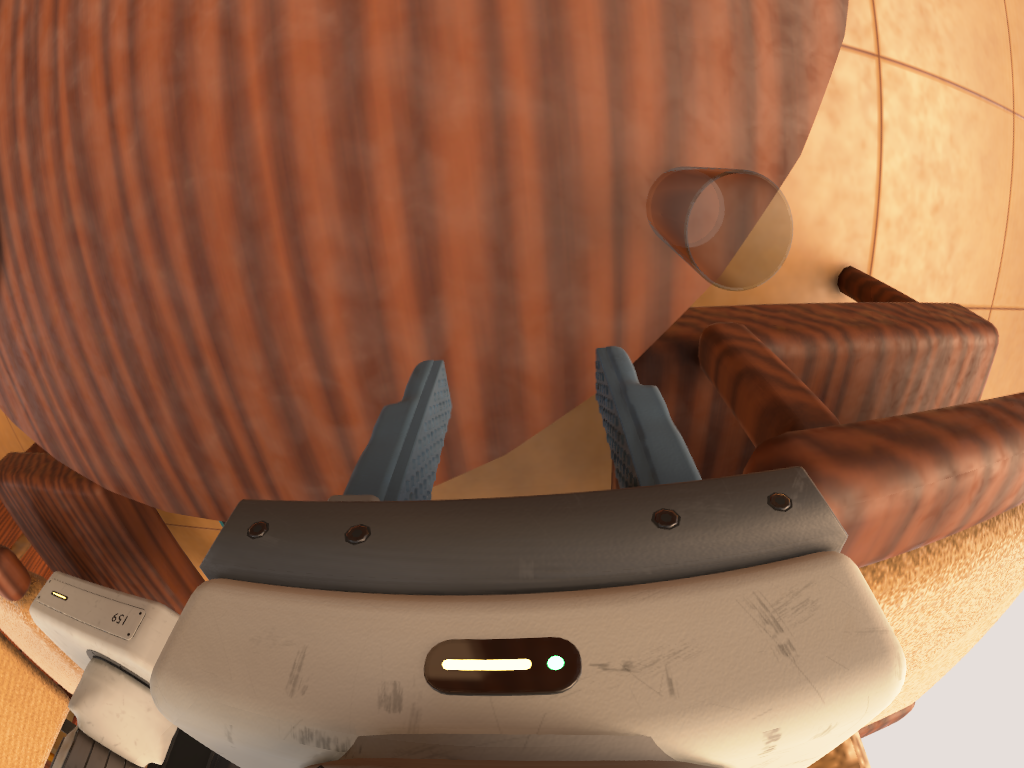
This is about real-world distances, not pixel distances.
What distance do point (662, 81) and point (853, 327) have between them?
16.82 inches

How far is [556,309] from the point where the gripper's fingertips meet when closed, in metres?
0.208

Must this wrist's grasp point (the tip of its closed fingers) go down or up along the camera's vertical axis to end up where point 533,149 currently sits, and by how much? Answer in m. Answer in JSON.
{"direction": "up", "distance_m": 0.166}

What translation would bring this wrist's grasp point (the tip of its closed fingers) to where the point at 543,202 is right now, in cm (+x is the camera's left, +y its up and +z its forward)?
(-2.0, 13.1, 15.7)

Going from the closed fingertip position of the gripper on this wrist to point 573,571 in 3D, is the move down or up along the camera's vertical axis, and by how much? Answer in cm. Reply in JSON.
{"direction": "down", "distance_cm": 2.9}

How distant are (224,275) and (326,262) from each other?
104mm

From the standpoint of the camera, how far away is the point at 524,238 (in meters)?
0.334

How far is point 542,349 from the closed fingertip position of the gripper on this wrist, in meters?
0.217

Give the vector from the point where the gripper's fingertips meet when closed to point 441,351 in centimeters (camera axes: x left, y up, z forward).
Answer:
(6.2, 2.5, 21.7)

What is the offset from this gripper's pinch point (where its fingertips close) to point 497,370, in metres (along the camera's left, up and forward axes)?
(0.016, 0.009, 0.225)

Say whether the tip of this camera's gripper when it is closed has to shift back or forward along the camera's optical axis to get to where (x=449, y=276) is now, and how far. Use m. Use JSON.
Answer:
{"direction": "forward", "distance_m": 0.186}

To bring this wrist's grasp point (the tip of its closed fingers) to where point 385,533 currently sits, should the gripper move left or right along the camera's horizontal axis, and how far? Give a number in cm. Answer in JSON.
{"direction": "left", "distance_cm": 2.4}

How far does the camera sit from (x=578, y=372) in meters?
0.388

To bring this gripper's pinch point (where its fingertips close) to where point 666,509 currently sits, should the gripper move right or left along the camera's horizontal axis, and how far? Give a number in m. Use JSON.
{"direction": "right", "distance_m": 0.022}

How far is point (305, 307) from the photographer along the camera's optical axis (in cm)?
36.2

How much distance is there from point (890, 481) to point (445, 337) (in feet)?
1.114

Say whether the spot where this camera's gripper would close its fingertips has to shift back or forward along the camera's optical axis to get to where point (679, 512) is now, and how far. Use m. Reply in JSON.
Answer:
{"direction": "back", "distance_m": 0.095}

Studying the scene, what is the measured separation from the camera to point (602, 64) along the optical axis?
0.269m

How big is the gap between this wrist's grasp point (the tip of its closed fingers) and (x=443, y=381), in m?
0.028

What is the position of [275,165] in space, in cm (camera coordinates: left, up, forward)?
(18.6, 17.2, 30.3)
